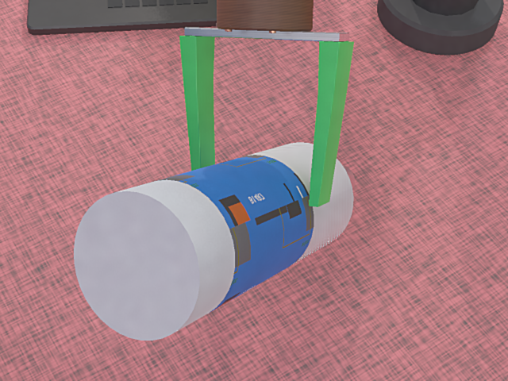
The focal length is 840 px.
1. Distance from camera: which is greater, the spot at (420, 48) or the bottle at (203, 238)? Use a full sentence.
Of the spot at (420, 48) and the bottle at (203, 238), the one sitting further away is the spot at (420, 48).
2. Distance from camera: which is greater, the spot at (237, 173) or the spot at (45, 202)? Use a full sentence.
Of the spot at (237, 173) and the spot at (45, 202), the one sitting further away is the spot at (45, 202).
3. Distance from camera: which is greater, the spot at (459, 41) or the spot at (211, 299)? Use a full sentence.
Of the spot at (459, 41) and the spot at (211, 299), the one sitting further away is the spot at (459, 41).
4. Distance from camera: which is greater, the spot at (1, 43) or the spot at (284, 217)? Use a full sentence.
Of the spot at (1, 43) and the spot at (284, 217), the one sitting further away is the spot at (1, 43).
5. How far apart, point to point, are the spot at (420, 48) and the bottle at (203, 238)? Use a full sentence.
Between the spot at (420, 48) and the bottle at (203, 238), the distance is 526 mm.
